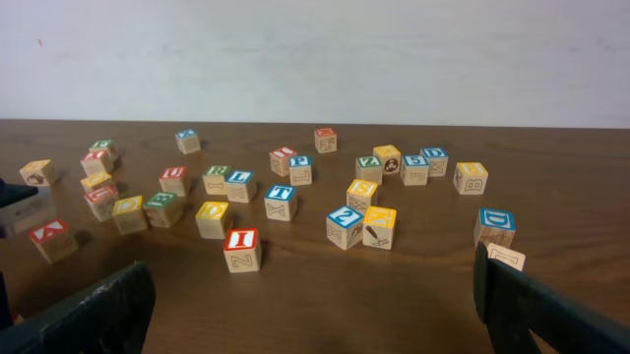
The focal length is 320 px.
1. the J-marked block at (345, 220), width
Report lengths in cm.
3.6
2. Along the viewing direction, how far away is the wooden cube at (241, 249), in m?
0.296
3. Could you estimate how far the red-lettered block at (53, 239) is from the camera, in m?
0.329
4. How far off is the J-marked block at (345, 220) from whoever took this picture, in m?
0.323
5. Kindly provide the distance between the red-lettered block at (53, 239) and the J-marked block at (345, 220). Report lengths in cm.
30.3
